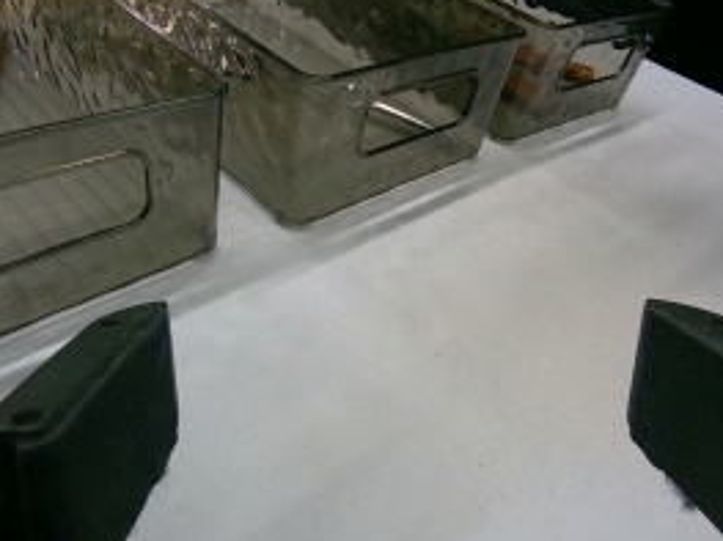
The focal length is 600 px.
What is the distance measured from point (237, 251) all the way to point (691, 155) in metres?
0.344

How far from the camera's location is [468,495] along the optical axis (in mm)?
197

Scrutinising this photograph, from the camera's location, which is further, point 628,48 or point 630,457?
point 628,48

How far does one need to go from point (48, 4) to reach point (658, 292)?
340 mm

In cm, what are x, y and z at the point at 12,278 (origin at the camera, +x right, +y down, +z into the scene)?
(-11.6, 0.3, 19.6)

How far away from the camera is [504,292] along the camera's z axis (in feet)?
0.916

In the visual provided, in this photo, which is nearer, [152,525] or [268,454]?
[152,525]

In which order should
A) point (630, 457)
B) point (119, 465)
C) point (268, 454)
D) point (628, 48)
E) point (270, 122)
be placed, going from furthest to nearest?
point (628, 48), point (270, 122), point (630, 457), point (268, 454), point (119, 465)

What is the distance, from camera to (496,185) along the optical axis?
0.349 metres

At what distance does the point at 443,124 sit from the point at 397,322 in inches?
5.00

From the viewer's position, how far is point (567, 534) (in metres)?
0.193

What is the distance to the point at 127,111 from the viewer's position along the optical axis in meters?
0.190

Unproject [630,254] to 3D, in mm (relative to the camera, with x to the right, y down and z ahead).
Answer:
(146, -9, 324)

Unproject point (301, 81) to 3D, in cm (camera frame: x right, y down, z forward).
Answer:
(-2.3, -7.3, 23.3)

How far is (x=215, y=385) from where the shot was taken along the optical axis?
0.694ft

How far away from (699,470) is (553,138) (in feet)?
1.180

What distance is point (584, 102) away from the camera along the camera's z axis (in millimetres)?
423

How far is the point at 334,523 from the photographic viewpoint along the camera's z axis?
0.595 ft

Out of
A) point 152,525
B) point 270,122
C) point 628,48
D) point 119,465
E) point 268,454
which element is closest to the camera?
point 119,465

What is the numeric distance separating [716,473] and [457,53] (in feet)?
0.804

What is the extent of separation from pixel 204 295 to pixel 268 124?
79 mm

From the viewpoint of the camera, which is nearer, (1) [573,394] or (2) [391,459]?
(2) [391,459]

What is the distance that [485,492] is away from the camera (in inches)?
7.83
